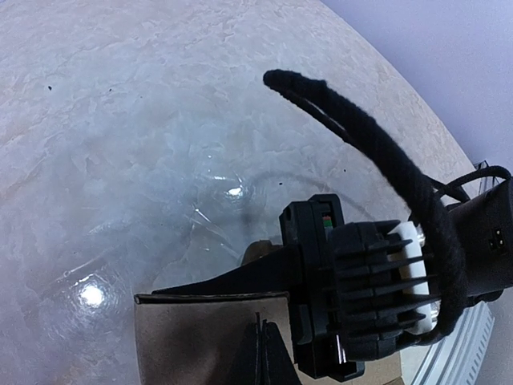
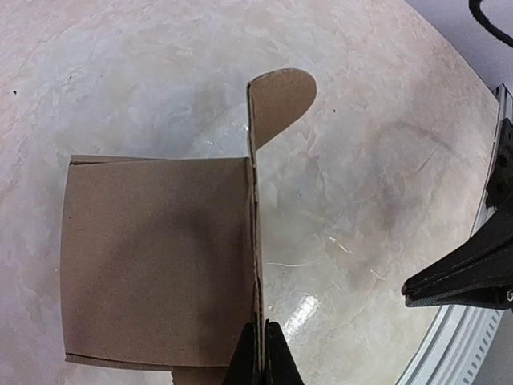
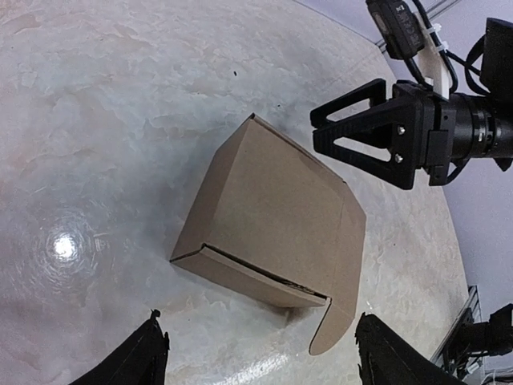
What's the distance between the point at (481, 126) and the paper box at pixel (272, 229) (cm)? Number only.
18.6
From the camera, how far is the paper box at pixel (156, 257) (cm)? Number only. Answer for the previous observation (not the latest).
14.9
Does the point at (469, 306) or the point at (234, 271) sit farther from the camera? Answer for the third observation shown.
point at (469, 306)
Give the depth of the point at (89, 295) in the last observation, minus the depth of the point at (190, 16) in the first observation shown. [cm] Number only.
-16.1
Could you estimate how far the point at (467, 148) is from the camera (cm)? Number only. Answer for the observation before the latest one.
30.0
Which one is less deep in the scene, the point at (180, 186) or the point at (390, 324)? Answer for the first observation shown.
point at (390, 324)
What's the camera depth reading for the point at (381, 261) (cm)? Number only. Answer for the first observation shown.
6.2
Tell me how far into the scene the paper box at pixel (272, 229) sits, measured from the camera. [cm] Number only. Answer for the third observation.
18.0
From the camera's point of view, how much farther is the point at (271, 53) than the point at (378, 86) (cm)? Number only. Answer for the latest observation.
14.9
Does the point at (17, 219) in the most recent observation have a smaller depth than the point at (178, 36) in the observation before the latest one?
Yep.
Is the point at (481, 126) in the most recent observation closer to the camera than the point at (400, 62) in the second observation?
Yep.
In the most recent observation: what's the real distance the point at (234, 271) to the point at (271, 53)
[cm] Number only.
31.0
